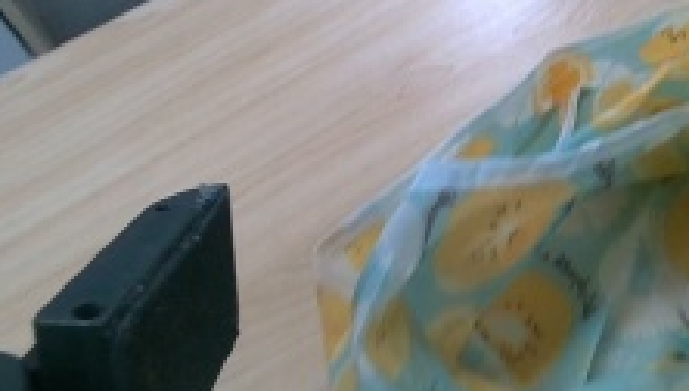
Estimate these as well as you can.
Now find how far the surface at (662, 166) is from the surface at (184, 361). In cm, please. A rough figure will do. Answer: ~20 cm
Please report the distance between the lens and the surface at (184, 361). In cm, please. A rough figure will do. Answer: Depth: 8 cm.
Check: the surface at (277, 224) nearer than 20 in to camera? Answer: Yes.
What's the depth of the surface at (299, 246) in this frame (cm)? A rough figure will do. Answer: Around 28 cm.
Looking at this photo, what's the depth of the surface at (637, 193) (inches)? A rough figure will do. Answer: 9 in, roughly.
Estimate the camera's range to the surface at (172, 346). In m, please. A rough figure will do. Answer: 0.08 m, roughly.
